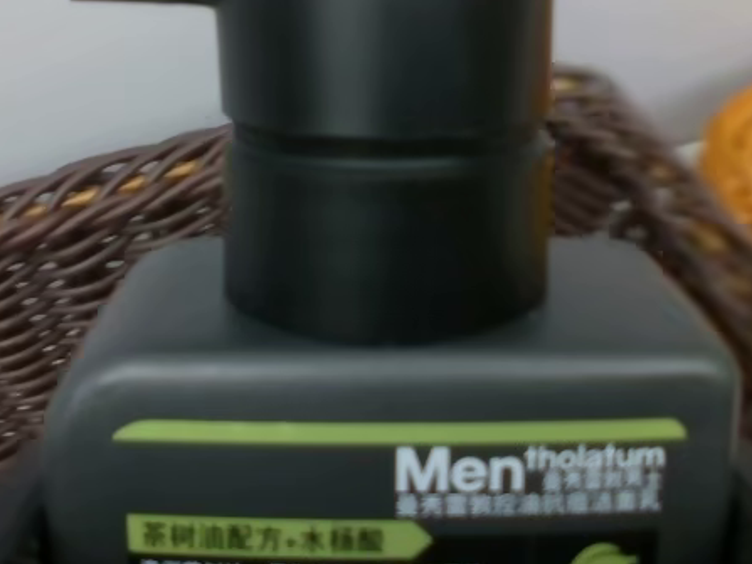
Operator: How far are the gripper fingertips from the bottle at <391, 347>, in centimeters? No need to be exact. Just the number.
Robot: 3
